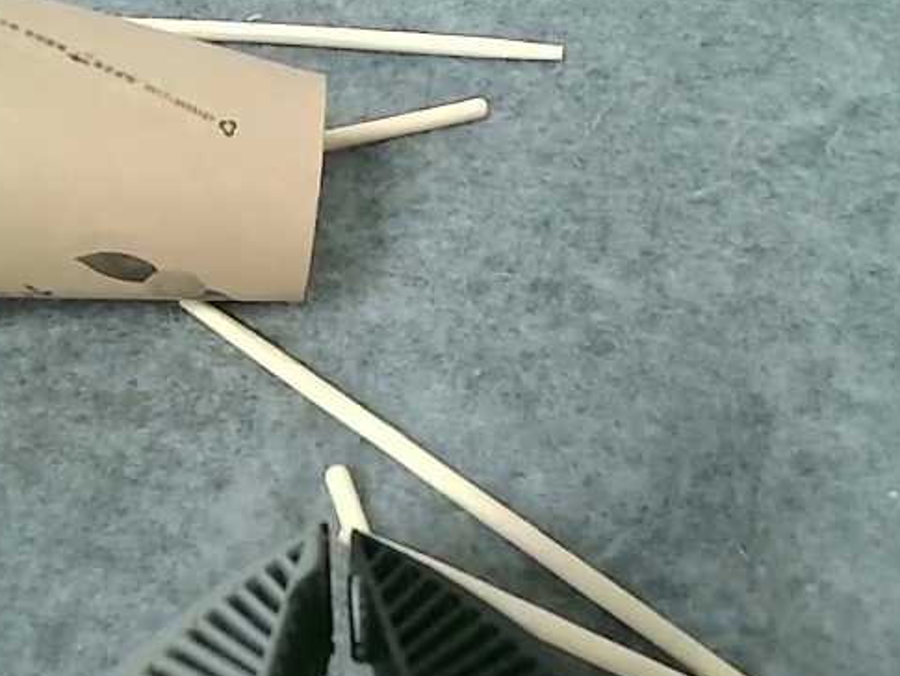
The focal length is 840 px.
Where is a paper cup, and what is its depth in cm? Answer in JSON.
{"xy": [88, 166], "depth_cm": 13.7}
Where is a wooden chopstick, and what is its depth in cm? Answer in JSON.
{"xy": [448, 483], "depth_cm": 15.7}
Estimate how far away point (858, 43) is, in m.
0.203
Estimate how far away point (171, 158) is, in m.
0.140
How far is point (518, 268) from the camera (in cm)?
18.0
